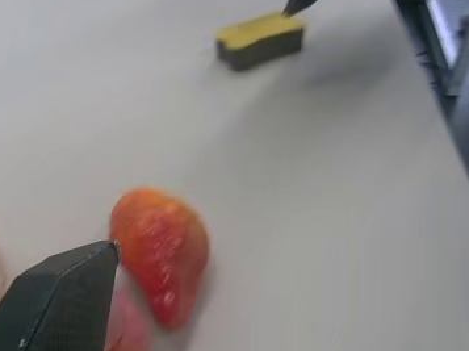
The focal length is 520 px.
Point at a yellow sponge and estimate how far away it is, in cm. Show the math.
Location: (266, 38)
Endpoints: (219, 54), (304, 27)
Size in pixels = √((304 - 219)² + (54 - 27)²) = 89 px
True size ≈ 6.9 cm
Distance = focal length × true size / size in pixels = 520 × 6.9 / 89 = 40.3 cm
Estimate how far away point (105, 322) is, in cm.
9.2
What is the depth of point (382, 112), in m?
0.365
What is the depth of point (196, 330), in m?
0.255
